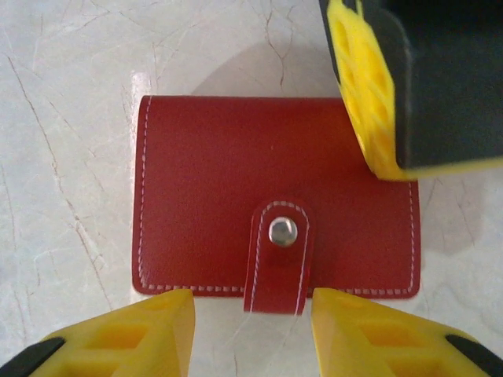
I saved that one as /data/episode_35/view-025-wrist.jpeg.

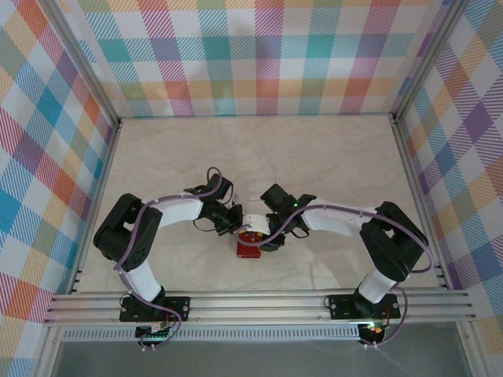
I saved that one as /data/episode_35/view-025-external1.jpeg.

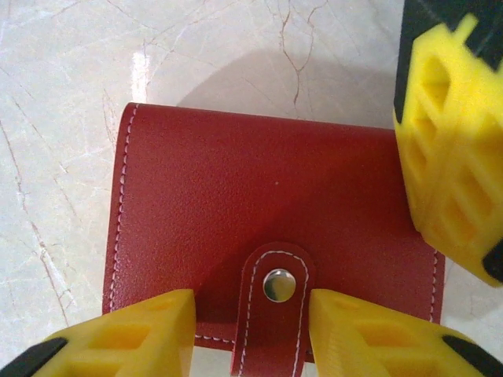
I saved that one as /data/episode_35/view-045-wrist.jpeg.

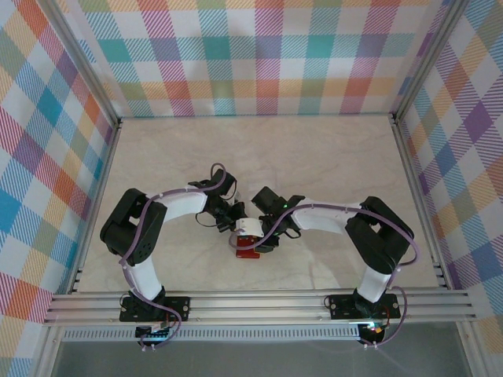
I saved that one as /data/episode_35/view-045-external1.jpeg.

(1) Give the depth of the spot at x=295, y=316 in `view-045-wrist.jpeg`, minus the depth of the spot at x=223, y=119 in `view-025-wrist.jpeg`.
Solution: -2.2 cm
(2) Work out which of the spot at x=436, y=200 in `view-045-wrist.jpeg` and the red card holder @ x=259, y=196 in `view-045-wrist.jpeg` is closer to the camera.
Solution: the spot at x=436, y=200 in `view-045-wrist.jpeg`
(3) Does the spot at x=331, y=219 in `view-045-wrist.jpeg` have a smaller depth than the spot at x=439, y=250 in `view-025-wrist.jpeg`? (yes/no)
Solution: yes
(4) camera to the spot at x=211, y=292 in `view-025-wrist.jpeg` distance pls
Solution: 10.8 cm
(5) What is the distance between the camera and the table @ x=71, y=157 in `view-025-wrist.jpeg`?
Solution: 13.7 cm
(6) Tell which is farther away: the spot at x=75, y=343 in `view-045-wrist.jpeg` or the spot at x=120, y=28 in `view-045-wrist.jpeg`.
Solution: the spot at x=120, y=28 in `view-045-wrist.jpeg`
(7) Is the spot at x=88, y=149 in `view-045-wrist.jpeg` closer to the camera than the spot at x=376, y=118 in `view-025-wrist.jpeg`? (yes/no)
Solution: no
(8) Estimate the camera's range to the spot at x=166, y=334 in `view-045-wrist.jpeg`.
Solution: 6.6 cm
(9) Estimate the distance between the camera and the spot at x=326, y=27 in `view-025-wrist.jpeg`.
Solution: 8.9 cm
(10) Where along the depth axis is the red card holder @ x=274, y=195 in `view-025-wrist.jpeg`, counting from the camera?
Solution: 10.8 cm
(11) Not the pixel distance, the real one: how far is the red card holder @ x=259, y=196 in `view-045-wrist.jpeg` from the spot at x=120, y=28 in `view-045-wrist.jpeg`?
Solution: 8.4 cm
